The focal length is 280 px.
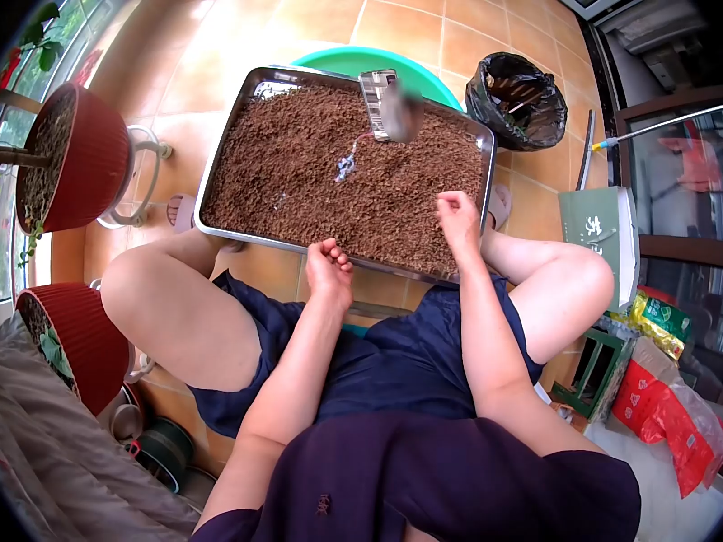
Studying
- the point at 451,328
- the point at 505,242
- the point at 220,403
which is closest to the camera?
the point at 220,403

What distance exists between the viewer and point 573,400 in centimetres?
70.8

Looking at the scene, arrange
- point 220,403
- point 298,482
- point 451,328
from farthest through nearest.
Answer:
1. point 451,328
2. point 220,403
3. point 298,482

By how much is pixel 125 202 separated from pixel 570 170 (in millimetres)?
1568

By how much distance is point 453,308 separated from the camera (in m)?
0.471

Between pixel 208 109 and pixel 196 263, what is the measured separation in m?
0.588

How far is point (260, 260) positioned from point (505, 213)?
71.9 cm

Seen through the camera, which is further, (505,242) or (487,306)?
(505,242)

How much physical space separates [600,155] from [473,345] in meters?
1.238

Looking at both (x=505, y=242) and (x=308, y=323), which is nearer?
(x=308, y=323)

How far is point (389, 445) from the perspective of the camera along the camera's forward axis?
23.6 centimetres

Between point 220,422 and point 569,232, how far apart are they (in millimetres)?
1106

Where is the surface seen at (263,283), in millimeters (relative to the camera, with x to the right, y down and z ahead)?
(-263, 33, 716)

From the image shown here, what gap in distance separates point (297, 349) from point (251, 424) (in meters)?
0.124

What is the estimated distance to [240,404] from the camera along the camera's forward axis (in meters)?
0.320

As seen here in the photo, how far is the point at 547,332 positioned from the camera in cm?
35.9

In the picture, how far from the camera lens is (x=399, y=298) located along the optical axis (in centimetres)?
77.0

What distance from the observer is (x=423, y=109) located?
54.1 centimetres

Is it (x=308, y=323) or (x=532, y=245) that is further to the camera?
(x=532, y=245)

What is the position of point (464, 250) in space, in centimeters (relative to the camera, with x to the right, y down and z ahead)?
(16.1, -3.2, 41.5)

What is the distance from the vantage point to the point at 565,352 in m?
0.847

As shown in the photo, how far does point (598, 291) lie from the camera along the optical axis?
1.059ft

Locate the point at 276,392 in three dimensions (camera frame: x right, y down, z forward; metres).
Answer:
(-0.113, 0.159, 0.331)
